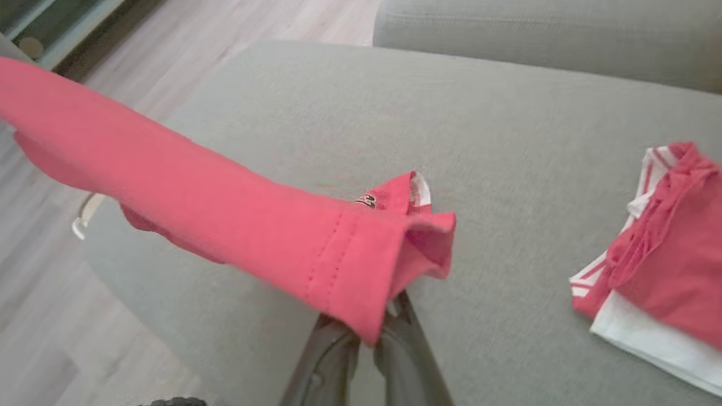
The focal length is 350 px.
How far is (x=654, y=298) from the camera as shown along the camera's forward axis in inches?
9.28

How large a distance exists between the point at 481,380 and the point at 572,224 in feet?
0.53

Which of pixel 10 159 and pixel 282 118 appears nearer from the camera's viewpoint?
pixel 282 118

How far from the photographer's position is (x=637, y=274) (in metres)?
0.24

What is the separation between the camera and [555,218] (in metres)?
0.33

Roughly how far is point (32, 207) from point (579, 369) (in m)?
1.82

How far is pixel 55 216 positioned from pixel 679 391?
1.69 meters

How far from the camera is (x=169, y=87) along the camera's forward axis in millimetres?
1546

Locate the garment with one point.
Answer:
(191,202)

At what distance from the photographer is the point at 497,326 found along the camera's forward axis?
288 mm

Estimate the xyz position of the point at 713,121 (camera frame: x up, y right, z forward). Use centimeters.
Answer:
(8.2, 35.0, 34.5)

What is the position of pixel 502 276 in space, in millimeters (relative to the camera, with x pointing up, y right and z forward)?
(-66, 127, 309)

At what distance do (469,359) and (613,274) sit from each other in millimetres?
131

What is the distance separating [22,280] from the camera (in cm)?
112.2

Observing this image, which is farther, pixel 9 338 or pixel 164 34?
pixel 164 34

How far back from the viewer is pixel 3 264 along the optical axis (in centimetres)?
120.8

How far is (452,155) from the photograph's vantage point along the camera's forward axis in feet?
1.34

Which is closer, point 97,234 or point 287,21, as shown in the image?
point 97,234
